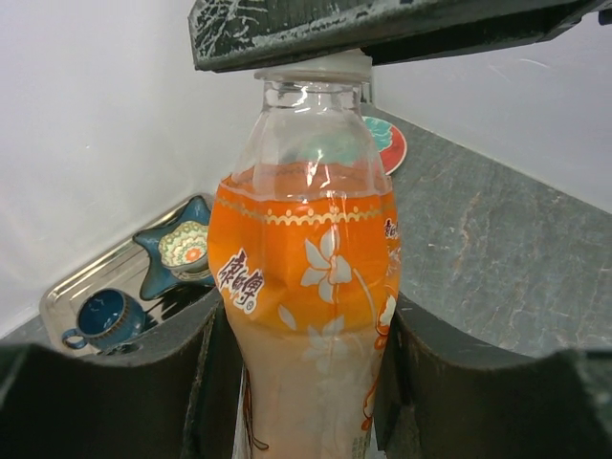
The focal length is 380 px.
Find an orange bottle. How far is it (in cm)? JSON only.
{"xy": [304, 241], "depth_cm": 8.2}
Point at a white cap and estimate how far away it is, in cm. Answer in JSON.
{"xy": [349, 66], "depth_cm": 9.1}
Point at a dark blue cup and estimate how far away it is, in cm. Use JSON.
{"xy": [111, 317], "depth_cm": 56.1}
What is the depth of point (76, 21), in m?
0.493
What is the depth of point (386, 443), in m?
0.101
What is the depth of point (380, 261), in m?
0.089
